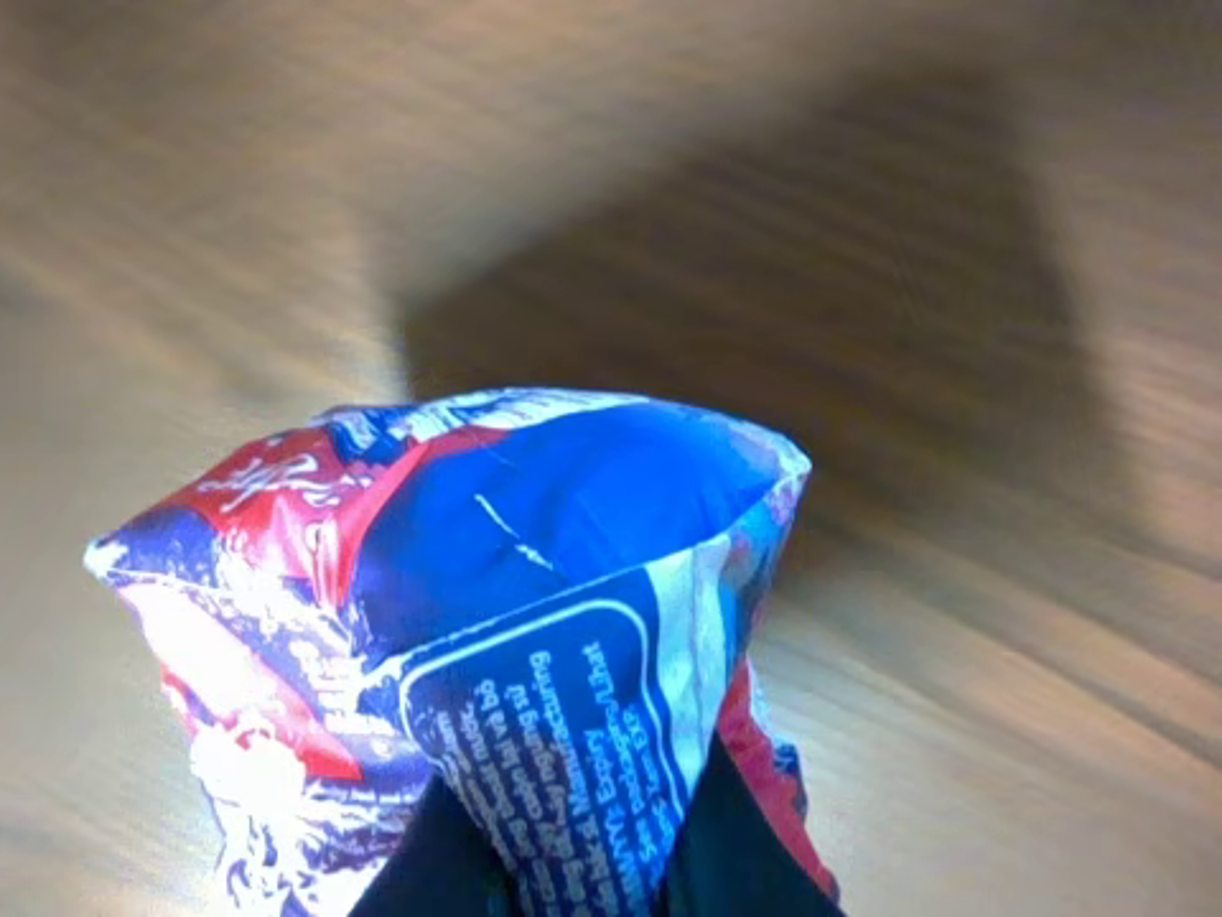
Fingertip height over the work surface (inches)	3.6
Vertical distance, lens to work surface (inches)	6.6
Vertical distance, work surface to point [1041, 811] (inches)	0.0
